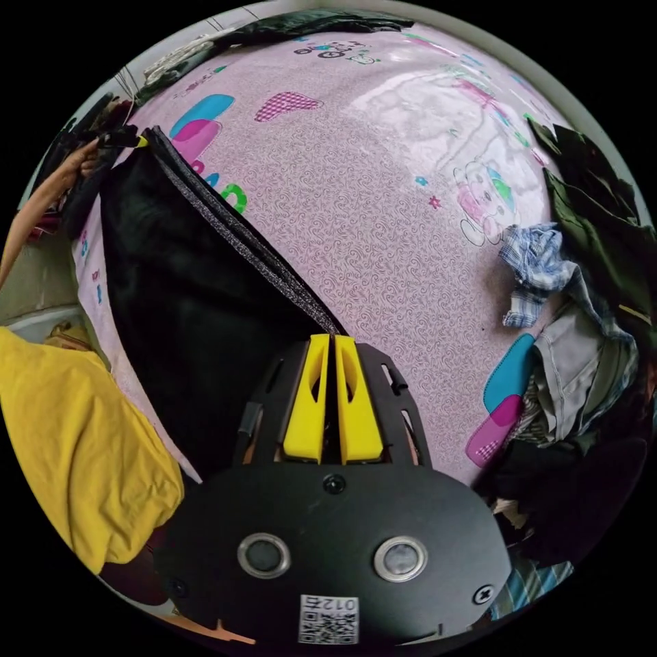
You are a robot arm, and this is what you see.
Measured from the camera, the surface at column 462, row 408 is 8.5 inches away.
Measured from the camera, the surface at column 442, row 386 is 8.3 inches away.
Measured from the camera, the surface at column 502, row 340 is 7.8 inches away.
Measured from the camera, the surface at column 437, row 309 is 7.7 inches away.
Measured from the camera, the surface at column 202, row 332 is 7.2 inches away.
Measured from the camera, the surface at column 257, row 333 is 7.3 inches away.
